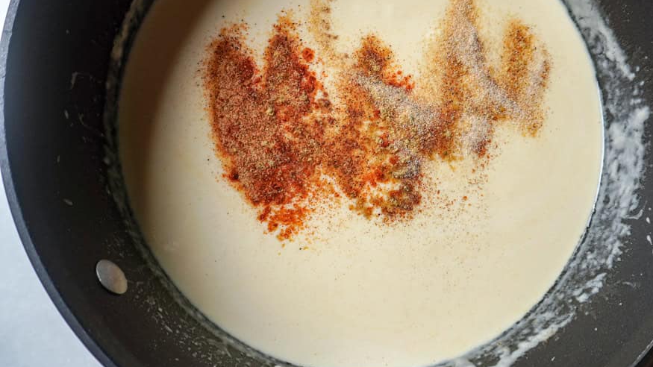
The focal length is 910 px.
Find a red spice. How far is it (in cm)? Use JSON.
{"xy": [364, 115], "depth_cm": 35.7}
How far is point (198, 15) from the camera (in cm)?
36.5
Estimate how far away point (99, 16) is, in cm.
35.4
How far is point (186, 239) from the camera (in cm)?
35.5
